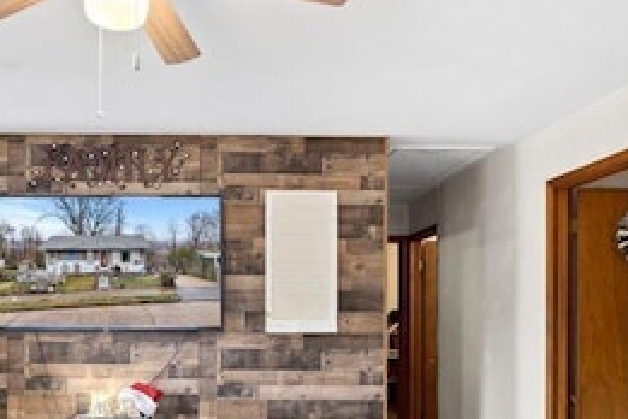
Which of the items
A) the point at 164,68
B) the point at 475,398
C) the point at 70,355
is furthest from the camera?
the point at 475,398

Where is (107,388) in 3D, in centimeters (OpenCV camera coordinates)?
(-137, 117, 441)

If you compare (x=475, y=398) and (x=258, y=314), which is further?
(x=475, y=398)

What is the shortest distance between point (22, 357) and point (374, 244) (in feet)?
8.07

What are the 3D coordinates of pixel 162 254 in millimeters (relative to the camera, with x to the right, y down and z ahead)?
(-997, 293, 4536)

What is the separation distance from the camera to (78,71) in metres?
3.52

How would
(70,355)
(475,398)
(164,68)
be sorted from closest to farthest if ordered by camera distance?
(164,68)
(70,355)
(475,398)

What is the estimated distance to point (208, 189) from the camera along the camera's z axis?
470cm

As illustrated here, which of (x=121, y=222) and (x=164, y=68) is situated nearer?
(x=164, y=68)

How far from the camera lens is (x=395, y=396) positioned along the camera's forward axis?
7.76 m

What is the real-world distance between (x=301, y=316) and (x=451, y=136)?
1559 mm

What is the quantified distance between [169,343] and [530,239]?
2462 millimetres

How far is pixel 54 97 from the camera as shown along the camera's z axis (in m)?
3.89

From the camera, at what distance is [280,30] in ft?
10.3

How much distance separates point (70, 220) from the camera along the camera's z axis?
4465 millimetres

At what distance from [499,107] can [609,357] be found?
5.57 feet

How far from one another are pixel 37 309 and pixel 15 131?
45.9 inches

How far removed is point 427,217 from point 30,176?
13.3 ft

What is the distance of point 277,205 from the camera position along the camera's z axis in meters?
4.74

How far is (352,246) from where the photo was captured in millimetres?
4841

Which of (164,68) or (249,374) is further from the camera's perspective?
(249,374)

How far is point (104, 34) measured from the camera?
10.2 ft

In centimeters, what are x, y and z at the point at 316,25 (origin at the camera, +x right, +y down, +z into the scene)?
(-1, -73, 309)
